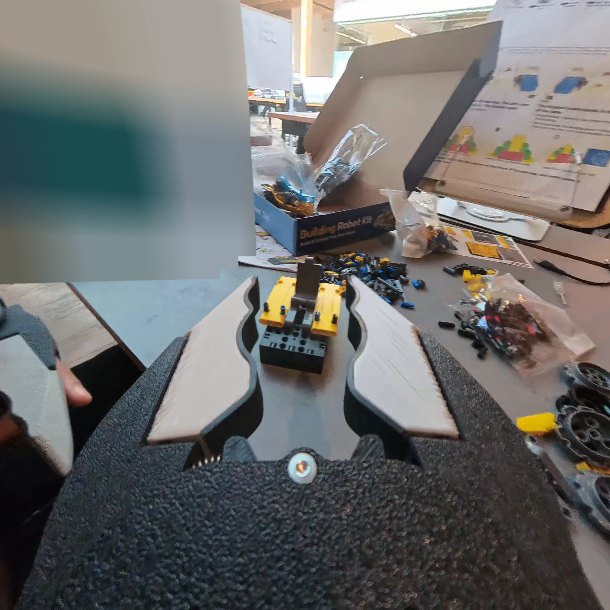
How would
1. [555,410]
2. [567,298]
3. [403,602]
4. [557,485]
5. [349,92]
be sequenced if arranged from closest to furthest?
[403,602] → [557,485] → [555,410] → [567,298] → [349,92]

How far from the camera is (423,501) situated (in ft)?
0.154

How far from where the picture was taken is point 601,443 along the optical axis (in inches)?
6.93

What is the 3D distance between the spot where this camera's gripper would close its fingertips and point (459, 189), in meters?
0.481

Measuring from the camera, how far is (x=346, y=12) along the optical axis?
4879 millimetres

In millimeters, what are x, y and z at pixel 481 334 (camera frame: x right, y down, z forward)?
(190, 31, 275)

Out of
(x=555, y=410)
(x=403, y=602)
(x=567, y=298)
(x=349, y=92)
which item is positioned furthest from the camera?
(x=349, y=92)

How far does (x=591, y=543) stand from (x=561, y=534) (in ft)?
0.607

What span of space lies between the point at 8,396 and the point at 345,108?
750 mm

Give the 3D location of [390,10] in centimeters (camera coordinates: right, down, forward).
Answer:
(154.3, -528.6, 459.6)

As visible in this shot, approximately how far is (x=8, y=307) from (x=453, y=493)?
0.276m

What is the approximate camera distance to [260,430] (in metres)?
0.187

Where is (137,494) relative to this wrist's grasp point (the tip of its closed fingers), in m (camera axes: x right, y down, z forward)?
(-0.033, 0.052, -0.102)

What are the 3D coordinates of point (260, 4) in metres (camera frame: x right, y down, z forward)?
(-0.831, -5.550, 4.728)

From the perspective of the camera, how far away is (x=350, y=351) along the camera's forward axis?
25.2 centimetres

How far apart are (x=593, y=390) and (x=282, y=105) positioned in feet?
16.818

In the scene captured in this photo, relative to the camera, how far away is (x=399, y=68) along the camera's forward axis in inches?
20.42

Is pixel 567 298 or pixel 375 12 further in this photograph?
pixel 375 12

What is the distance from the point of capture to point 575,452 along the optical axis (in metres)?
0.177

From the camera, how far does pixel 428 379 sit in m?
0.076

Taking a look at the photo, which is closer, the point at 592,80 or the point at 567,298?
the point at 567,298

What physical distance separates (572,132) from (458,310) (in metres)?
0.390

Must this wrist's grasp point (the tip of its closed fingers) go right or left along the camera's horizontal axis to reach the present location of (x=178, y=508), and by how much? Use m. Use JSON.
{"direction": "left", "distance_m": 0.022}

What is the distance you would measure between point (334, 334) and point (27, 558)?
0.980 feet

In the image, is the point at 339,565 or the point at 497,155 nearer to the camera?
the point at 339,565

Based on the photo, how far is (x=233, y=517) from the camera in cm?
4.5

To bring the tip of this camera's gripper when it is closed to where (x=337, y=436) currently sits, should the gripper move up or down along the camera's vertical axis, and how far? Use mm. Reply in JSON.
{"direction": "down", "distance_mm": 111}
